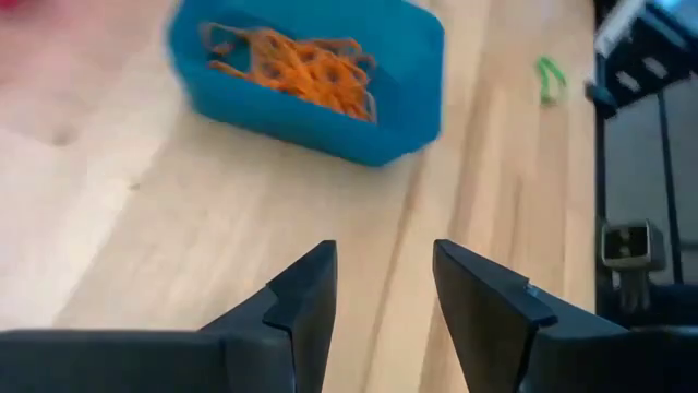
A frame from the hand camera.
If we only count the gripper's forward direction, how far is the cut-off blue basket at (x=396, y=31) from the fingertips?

9.5 inches.

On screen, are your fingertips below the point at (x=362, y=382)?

No.

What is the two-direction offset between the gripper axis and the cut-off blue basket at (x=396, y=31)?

1.1 inches to the right / 3.5 inches up.

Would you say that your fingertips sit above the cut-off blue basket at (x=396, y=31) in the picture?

No.

